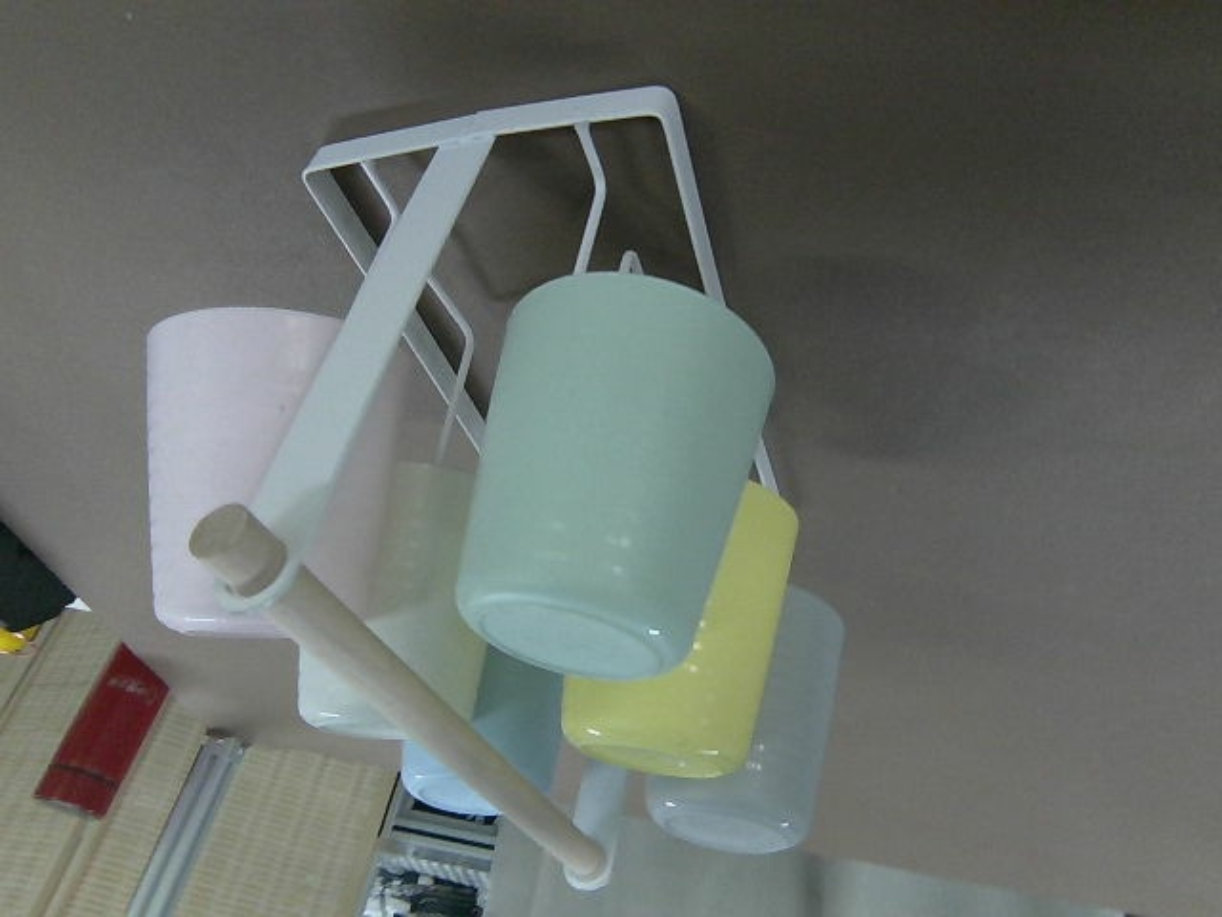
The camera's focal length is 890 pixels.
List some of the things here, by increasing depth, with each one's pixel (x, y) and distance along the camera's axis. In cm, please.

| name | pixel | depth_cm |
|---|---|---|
| white cup rack | [256, 553] | 18.0 |
| pale green cup | [627, 413] | 19.9 |
| yellow cup | [697, 719] | 24.1 |
| blue cup | [516, 713] | 30.9 |
| red object | [86, 772] | 70.1 |

